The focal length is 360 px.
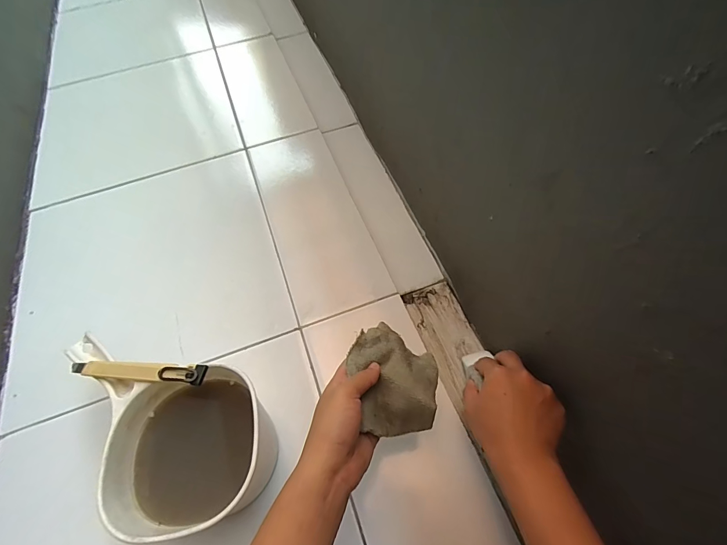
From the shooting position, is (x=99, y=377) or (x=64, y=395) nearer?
(x=99, y=377)

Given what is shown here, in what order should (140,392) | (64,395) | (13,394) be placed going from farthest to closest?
(64,395), (13,394), (140,392)

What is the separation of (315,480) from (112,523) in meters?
0.19

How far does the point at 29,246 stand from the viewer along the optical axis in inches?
24.78

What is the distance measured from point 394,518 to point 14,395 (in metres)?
0.52

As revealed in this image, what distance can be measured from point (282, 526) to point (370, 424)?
10.2 centimetres

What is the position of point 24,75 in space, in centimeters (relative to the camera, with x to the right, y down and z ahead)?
(-91.7, -53.3, 98.6)

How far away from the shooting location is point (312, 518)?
0.861ft

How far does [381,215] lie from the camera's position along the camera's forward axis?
0.61 meters

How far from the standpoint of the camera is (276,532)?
255mm

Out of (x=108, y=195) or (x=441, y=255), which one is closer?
(x=441, y=255)

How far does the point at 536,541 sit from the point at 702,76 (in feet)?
1.00

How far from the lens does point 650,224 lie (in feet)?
0.69

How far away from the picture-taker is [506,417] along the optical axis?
320mm

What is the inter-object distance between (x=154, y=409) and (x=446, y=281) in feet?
1.34

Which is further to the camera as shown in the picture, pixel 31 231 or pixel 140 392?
pixel 31 231

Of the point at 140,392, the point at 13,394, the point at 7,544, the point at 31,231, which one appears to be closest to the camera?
the point at 140,392

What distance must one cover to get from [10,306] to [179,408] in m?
0.38

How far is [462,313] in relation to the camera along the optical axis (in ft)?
1.72

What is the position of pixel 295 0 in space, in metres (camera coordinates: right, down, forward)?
(-0.190, -0.765, 1.025)

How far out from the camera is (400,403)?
0.34 meters

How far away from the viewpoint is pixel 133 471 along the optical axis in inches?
14.56

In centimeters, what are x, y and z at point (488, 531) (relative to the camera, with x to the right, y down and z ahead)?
(13.8, 28.6, 40.0)
